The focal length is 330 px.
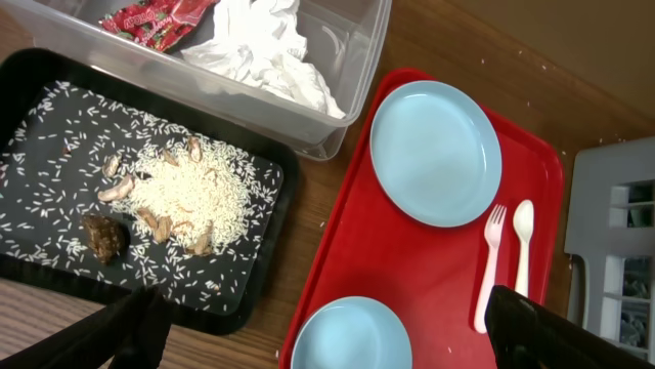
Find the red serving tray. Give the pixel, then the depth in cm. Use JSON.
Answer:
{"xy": [338, 246], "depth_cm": 37.0}

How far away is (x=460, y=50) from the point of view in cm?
47.7

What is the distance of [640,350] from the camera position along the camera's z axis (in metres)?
0.351

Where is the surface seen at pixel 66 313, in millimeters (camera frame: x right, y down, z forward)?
(-232, 113, 291)

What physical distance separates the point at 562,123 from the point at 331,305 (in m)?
0.454

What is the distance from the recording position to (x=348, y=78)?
0.368 meters

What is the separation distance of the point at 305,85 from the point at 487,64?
12.65 inches

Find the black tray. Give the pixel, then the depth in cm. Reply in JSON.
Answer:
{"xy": [273, 221], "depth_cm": 34.9}

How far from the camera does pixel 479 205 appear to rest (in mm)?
417

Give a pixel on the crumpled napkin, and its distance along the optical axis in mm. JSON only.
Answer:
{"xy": [268, 46], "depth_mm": 358}

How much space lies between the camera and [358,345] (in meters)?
0.353

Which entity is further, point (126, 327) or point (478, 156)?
point (478, 156)

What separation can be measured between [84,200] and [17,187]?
0.179ft

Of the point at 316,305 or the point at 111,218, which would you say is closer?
the point at 111,218

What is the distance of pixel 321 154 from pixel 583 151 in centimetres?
40.7

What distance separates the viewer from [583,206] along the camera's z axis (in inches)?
18.07

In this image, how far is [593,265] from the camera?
0.419 m

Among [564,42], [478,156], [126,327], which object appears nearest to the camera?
[126,327]

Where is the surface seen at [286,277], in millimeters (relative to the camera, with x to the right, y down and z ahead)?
(-45, 97, 351)

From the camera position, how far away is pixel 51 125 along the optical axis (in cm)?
31.3

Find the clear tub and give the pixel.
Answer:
[357, 71]

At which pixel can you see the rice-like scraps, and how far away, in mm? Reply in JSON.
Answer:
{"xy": [184, 193], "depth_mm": 331}
